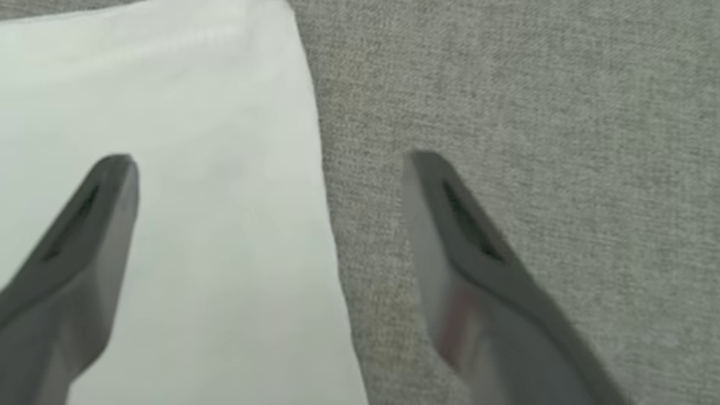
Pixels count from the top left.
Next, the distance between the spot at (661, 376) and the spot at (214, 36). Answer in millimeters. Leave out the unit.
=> 129
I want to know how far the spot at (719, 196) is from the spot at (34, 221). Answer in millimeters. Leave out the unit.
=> 164
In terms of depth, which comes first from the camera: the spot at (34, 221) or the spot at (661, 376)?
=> spot at (34, 221)
